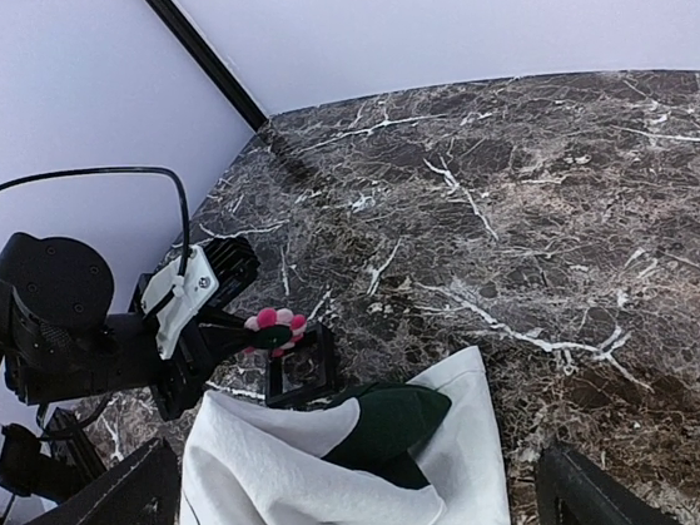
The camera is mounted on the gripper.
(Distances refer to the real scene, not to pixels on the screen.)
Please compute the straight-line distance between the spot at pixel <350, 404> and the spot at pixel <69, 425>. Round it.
~61 cm
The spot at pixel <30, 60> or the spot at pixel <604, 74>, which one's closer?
the spot at pixel <604, 74>
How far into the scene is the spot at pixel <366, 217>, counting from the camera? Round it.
~50 cm
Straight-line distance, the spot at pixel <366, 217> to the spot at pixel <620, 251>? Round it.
~28 cm
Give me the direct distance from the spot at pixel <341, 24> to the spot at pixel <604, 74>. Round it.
~39 cm
